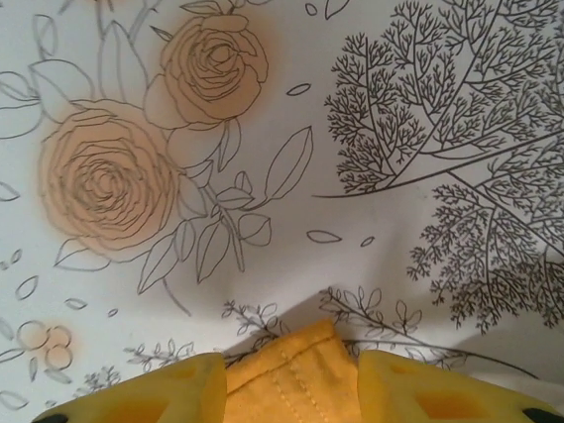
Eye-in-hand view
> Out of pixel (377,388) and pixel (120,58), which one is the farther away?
pixel (120,58)
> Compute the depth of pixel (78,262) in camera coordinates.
0.107 meters
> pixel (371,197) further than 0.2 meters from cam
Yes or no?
no
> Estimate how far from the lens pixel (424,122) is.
0.095 meters
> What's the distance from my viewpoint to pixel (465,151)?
0.095 meters
